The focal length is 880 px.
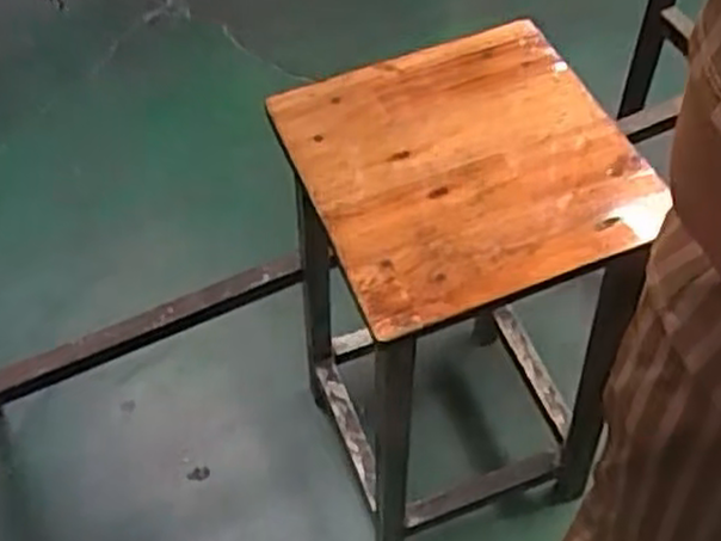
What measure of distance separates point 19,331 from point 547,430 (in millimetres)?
910

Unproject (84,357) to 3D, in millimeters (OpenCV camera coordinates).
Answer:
(-324, 102, 1029)

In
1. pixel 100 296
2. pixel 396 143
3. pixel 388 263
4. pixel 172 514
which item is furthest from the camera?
pixel 100 296

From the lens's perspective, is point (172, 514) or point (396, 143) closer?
point (396, 143)

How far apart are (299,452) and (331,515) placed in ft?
0.34

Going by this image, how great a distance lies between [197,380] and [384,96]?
652 millimetres

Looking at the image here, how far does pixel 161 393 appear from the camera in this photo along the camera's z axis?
1.34m

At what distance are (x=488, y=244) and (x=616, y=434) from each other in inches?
7.39

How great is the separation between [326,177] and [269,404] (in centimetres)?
58.9

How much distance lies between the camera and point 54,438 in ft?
4.36

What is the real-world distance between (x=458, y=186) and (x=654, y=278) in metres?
0.25

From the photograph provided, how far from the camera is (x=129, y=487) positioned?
1.29 m

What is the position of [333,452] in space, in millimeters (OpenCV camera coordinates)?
(-39, 261, 1264)

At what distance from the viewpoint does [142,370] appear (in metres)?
1.35

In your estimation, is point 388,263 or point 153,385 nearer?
point 388,263

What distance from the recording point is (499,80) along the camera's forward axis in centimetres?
86.2

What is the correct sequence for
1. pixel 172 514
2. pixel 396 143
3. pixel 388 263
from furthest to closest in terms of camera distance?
pixel 172 514, pixel 396 143, pixel 388 263

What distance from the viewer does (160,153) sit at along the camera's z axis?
5.786ft

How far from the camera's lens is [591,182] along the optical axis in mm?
786

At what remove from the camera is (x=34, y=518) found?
1.24 meters

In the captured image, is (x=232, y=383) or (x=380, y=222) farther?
(x=232, y=383)

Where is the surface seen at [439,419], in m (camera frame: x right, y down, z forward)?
(0.123, 0.230, 1.360)

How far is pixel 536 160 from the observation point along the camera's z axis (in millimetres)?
805
